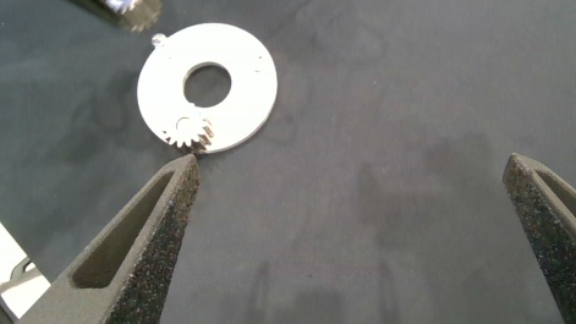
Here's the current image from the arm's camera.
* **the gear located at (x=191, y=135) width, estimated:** 0.039 m
